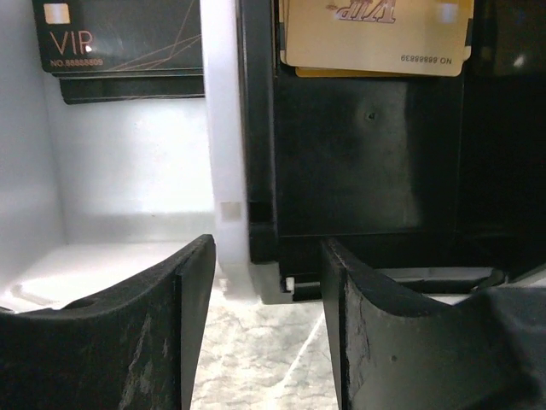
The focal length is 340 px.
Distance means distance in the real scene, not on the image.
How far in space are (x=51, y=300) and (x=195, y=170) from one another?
4.49 inches

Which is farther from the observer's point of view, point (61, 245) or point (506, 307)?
point (61, 245)

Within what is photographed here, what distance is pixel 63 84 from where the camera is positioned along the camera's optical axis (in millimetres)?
173

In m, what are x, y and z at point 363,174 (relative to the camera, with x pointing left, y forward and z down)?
(-0.046, 0.186, -0.015)

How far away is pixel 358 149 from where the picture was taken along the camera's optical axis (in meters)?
0.183

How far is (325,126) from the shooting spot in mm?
180

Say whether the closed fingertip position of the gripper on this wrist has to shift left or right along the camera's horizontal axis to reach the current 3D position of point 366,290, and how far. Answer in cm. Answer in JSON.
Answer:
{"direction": "right", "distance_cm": 2.5}

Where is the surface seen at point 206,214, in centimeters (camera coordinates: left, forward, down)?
(4.1, 18.9, 0.7)

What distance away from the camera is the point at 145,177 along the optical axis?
185 millimetres

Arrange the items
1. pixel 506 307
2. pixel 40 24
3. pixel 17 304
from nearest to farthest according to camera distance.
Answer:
pixel 506 307
pixel 40 24
pixel 17 304

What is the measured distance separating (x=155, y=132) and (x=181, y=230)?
2.18 inches

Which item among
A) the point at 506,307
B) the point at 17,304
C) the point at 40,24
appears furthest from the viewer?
the point at 17,304

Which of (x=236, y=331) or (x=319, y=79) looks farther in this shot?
(x=236, y=331)

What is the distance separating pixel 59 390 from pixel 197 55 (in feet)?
0.519

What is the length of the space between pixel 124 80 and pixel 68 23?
3.4 centimetres

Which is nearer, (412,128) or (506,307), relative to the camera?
(506,307)

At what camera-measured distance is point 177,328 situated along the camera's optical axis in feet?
0.327

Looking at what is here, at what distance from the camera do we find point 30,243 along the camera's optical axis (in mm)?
175

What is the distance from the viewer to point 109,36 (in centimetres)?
16.2

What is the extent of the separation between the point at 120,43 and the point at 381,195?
0.159 metres

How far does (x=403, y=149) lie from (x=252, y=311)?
0.415 feet

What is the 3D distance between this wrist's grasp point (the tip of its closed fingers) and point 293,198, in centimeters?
4.3

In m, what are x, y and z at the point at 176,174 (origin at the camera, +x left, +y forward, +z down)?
(0.057, 0.185, -0.015)

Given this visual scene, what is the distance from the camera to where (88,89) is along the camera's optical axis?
17.4 cm

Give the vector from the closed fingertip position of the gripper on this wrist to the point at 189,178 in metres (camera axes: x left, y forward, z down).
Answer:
(0.046, 0.036, -0.030)

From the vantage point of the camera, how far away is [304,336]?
202 mm

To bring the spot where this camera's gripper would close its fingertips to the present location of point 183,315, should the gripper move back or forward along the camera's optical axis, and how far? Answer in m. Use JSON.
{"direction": "back", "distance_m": 0.045}
